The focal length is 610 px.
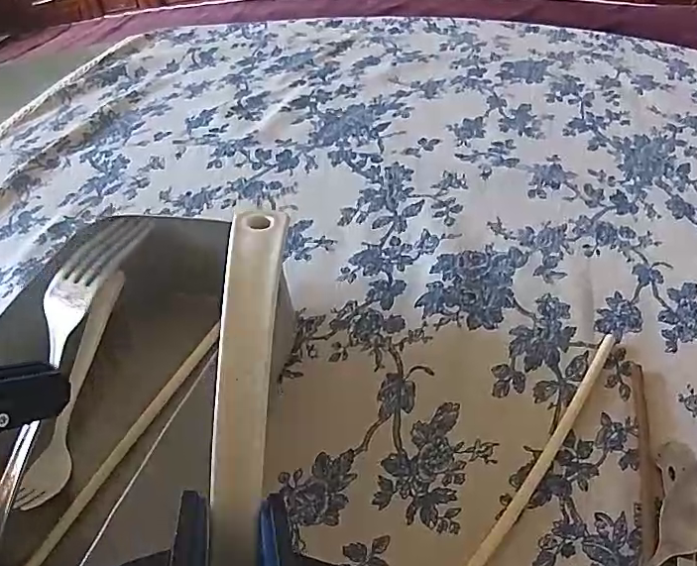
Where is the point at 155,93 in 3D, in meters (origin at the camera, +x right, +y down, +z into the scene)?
(-0.194, -0.204, 0.598)

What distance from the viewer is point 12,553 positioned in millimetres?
185

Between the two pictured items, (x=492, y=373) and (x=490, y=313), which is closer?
(x=492, y=373)

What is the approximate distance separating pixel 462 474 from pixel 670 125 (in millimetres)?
363

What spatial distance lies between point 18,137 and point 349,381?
0.52 metres

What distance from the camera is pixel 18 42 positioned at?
1560 millimetres

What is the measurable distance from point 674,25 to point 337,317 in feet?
3.33

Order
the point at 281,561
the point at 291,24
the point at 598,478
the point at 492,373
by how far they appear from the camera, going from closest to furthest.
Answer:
the point at 281,561 → the point at 598,478 → the point at 492,373 → the point at 291,24

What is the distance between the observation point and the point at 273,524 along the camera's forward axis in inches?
4.06

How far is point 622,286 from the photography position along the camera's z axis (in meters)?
0.30

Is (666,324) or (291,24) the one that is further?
(291,24)

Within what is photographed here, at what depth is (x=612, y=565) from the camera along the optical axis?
0.19m

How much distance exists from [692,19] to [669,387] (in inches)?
40.69

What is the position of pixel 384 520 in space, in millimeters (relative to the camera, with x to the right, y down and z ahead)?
(16, 89, 219)

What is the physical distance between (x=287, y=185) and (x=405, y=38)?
31.0 centimetres

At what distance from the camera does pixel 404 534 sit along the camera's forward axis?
0.21 metres

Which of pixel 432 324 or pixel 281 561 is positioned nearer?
pixel 281 561

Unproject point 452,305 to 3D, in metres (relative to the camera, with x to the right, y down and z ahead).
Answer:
(0.052, 0.010, 0.302)

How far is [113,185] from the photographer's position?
0.45 metres

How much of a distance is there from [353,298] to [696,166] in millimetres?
282

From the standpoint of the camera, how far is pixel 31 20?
163.8 centimetres

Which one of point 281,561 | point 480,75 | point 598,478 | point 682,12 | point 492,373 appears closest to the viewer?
point 281,561

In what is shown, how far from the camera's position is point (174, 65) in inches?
25.72
